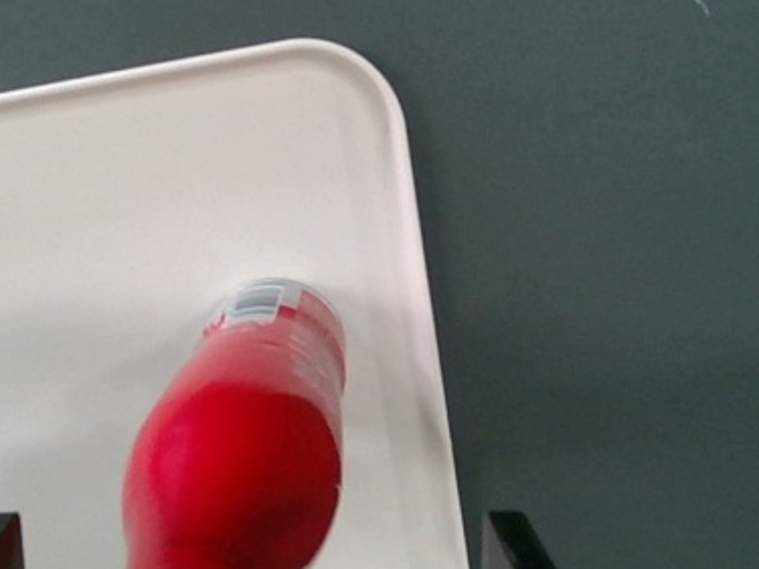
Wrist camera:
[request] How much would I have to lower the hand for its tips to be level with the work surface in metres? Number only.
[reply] 0.136
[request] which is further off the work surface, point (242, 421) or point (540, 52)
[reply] point (242, 421)
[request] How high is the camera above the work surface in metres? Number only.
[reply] 0.279
